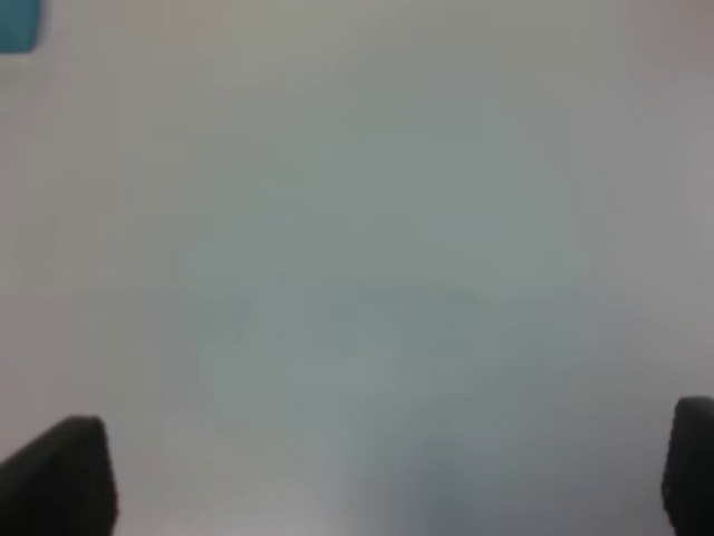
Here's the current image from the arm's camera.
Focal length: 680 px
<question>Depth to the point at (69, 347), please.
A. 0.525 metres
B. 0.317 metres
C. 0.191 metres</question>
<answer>B.</answer>
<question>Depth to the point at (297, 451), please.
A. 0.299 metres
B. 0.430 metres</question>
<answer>A.</answer>
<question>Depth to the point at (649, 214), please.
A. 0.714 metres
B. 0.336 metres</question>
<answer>B.</answer>
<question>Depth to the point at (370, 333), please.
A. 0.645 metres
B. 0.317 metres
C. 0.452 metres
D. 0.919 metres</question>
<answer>B.</answer>
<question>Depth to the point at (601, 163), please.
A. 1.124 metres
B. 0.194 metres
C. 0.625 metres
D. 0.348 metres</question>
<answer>D.</answer>
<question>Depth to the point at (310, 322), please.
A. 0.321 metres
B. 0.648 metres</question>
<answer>A.</answer>
